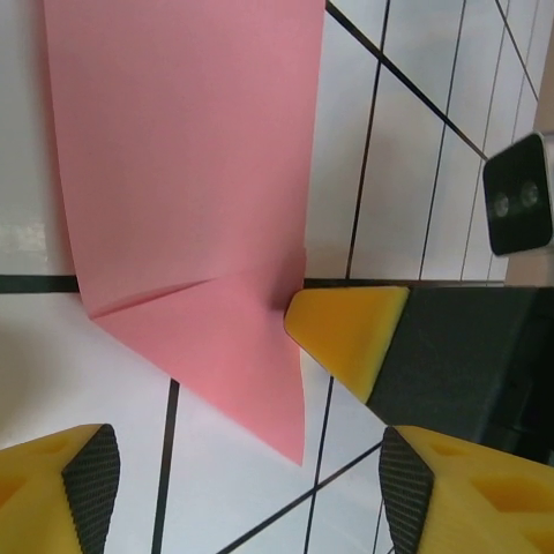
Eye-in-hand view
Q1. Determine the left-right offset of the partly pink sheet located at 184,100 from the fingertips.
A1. To line the gripper up with the partly pink sheet located at 184,100, it needs to move 1.7 cm left.

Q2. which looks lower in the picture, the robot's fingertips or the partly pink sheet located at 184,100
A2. The robot's fingertips are lower in the picture.

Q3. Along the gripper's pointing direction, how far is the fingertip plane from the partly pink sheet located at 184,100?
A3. In the gripper's forward direction, the gap from the tips to the partly pink sheet located at 184,100 measures 5.8 cm.

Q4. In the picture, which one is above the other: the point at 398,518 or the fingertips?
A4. The fingertips appear above the point at 398,518 in the picture.

